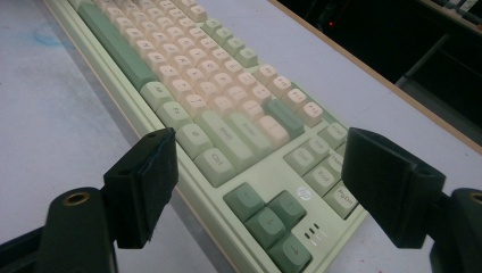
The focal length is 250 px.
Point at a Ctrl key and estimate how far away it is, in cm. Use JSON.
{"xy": [216, 167], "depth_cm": 15.0}
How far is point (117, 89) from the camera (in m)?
0.18
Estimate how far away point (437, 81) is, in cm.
134.3
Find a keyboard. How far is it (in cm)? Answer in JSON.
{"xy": [187, 79], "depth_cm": 20.1}
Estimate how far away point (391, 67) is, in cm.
151.2
